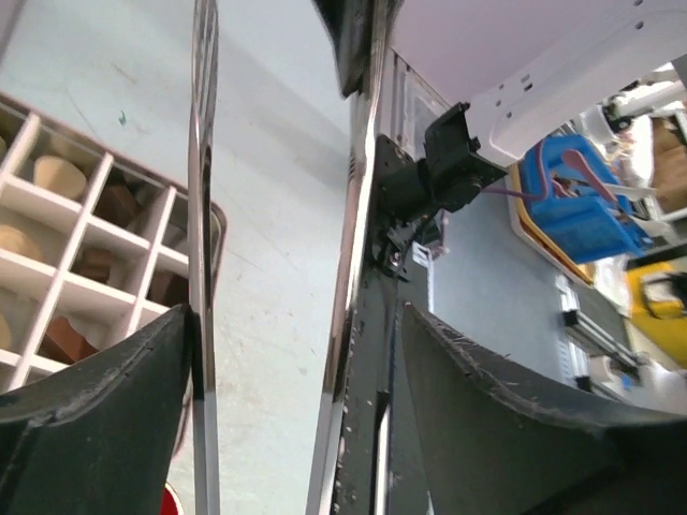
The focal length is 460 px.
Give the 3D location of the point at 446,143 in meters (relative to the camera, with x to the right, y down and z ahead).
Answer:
(0.105, -0.119, 0.489)

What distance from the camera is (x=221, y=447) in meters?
0.33

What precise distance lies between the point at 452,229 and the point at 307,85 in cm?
28.7

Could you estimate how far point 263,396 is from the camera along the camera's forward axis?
0.37m

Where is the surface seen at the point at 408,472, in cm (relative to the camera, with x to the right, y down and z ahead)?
(6.1, 20.6, 44.6)

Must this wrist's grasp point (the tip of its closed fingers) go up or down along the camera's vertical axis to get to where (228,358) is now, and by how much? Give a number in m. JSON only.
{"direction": "down", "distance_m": 0.062}

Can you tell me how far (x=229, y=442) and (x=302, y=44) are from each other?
47.8 cm

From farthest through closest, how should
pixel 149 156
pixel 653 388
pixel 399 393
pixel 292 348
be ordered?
pixel 653 388 → pixel 399 393 → pixel 292 348 → pixel 149 156

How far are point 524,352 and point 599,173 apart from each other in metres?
0.41

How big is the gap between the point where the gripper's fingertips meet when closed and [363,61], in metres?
0.09

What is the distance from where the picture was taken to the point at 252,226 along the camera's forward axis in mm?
420

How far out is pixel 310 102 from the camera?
55.0 cm

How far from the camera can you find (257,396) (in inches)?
14.24

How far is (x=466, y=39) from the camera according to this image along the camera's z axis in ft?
2.38

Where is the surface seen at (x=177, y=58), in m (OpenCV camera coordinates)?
(-0.158, -0.189, 0.425)

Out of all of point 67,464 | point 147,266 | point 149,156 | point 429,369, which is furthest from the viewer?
point 149,156

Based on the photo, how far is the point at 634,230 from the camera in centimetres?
87.3

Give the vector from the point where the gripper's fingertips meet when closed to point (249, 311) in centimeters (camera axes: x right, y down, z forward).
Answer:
(-6.5, 2.8, 23.6)

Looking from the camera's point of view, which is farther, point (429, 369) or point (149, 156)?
point (149, 156)

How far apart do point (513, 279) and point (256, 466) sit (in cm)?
55.3

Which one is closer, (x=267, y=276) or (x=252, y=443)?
(x=252, y=443)

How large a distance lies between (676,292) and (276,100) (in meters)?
4.41

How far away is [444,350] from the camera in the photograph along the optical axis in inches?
4.20

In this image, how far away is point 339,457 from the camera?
1.299ft

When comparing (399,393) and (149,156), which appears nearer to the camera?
(149,156)

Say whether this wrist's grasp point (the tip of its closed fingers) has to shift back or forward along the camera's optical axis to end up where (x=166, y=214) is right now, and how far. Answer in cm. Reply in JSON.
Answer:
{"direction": "forward", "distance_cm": 15.2}

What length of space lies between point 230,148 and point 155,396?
36.3 centimetres
